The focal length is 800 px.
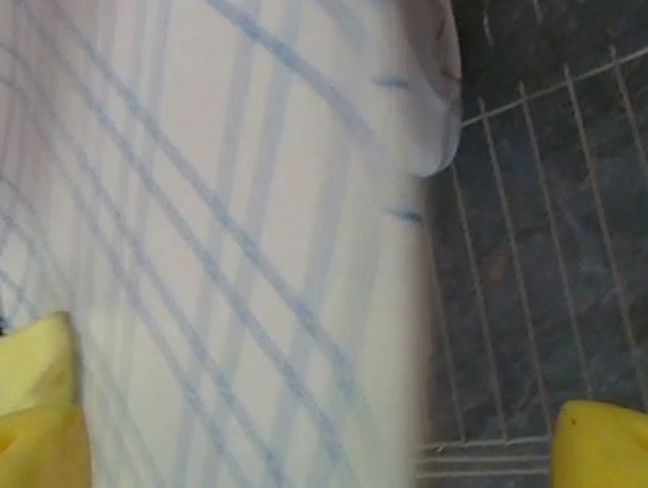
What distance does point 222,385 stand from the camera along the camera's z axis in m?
0.152

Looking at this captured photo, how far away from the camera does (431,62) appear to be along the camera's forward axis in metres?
0.431

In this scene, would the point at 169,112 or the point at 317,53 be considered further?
the point at 169,112

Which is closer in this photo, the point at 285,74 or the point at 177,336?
the point at 285,74

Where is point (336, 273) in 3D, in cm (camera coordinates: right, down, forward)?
(0.2, 0.4, 11.1)

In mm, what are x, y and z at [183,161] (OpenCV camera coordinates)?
(-27, -16, 153)

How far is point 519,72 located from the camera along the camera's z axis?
0.504m

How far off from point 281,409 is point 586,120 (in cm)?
38.9

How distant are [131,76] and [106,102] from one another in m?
0.020

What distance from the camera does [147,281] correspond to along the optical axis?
0.181 meters

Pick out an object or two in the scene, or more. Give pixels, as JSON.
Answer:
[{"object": "smaller pale plate", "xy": [411, 66]}]

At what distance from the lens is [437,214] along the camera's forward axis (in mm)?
551

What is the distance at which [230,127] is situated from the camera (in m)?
0.133

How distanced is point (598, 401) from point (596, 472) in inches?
15.97

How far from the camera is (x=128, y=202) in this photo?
185 millimetres

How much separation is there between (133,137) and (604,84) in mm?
360

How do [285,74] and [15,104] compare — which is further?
[15,104]

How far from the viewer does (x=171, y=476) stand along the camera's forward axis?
183 mm
